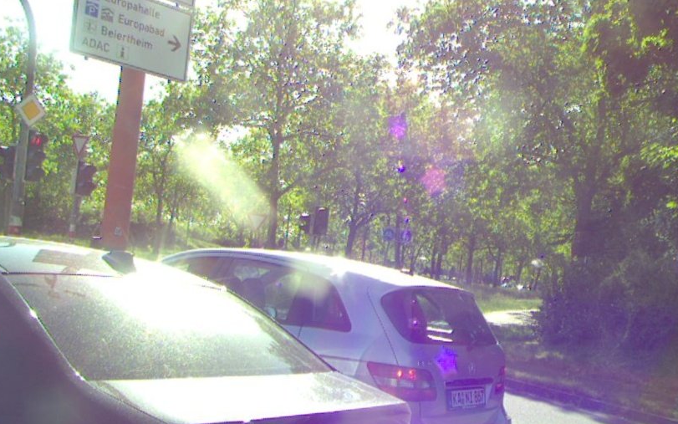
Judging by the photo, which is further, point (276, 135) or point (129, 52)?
point (276, 135)

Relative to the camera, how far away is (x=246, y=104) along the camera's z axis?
112ft

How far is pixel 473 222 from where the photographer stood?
30.1 meters

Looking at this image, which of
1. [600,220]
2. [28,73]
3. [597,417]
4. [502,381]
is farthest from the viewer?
[28,73]

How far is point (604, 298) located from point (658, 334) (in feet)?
6.67

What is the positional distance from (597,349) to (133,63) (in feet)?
32.9

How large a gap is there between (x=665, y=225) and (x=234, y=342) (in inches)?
684

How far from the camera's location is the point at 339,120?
3509 cm

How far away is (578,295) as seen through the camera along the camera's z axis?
17.5m

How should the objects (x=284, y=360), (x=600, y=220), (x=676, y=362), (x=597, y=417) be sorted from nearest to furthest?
1. (x=284, y=360)
2. (x=597, y=417)
3. (x=676, y=362)
4. (x=600, y=220)

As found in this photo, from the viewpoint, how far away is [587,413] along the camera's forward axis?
456 inches

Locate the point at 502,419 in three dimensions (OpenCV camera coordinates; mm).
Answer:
(1200, 1452, 5847)

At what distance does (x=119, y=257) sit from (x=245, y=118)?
101 feet

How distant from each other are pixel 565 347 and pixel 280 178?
20.8 meters

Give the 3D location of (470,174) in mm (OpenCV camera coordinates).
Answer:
(5023, -1346, 31277)

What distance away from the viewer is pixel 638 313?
14.9 metres

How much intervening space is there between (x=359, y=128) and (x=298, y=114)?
4555mm

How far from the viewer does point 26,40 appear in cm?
4226

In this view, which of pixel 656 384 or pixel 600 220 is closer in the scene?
pixel 656 384

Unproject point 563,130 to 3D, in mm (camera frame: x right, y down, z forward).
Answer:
(8707, -3034, 31574)

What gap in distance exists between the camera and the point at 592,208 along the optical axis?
34.5 m

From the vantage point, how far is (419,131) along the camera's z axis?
108 feet

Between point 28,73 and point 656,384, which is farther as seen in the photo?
point 28,73
